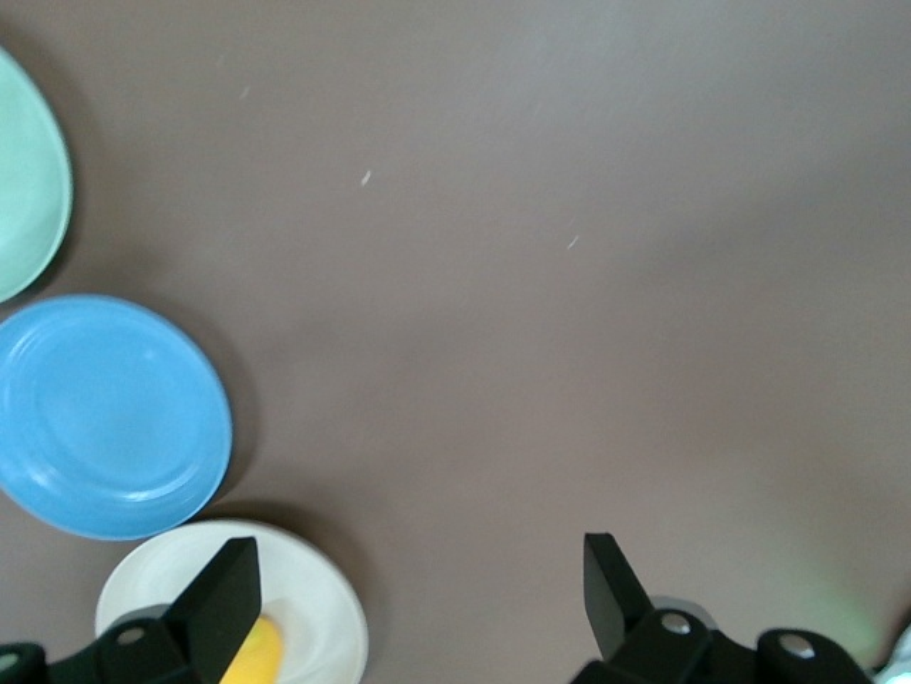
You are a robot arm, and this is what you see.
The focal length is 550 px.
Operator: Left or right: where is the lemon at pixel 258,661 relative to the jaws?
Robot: Left
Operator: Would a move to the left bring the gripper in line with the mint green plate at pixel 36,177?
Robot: Yes
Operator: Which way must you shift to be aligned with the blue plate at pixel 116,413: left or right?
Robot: Left
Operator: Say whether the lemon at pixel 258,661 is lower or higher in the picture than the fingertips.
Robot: Lower
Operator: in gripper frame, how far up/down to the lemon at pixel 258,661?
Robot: Down 225 mm
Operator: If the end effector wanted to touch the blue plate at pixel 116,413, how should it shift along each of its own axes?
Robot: Left 257 mm, down 26 mm and forward 268 mm
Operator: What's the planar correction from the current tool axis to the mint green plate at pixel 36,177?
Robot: Left 287 mm and up 151 mm
